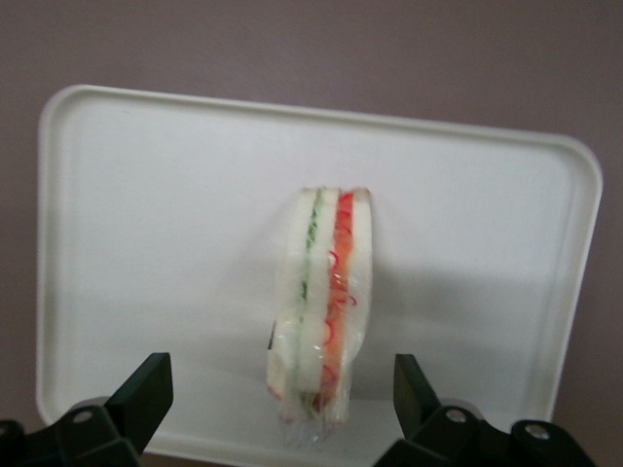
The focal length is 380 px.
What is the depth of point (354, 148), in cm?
25.7
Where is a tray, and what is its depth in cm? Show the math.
Position in the image: (147, 195)
Opposite edges: (38, 262), (573, 318)
Size in pixels = sqrt((573 - 38)^2 + (318 - 262)^2) = 538 px
True size ≈ 39.2 cm
Depth = focal length * true size / size in pixels = 380 * 39.2 / 538 = 27.7 cm
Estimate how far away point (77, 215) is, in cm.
27.7
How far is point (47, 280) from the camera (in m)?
0.286
